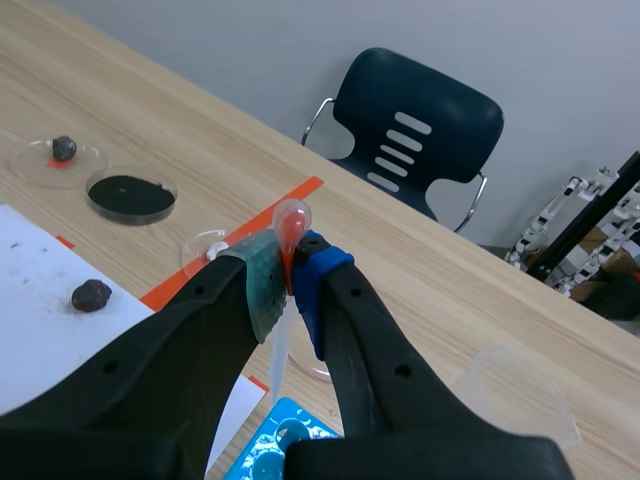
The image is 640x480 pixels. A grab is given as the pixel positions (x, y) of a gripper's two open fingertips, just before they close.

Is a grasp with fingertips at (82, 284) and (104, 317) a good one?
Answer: Yes

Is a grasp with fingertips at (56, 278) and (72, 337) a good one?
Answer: No

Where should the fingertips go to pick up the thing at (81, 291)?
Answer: [[84, 273], [100, 329]]

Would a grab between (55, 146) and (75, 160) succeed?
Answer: Yes

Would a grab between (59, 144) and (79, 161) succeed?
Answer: Yes

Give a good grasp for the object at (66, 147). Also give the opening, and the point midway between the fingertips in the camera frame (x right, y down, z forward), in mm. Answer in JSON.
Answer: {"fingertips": [[41, 153], [87, 154]], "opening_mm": 42, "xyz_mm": [-288, -93, 427]}

